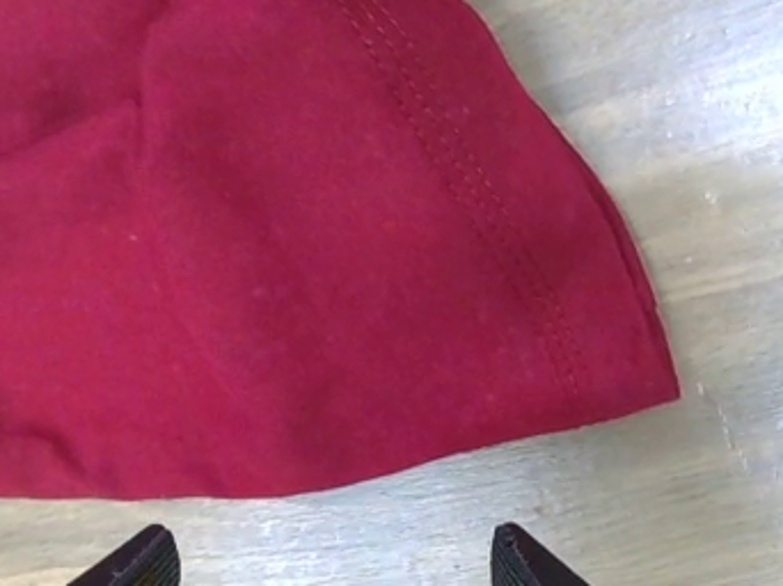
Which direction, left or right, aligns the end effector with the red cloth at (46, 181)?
left
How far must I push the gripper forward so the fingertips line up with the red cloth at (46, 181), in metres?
0.118
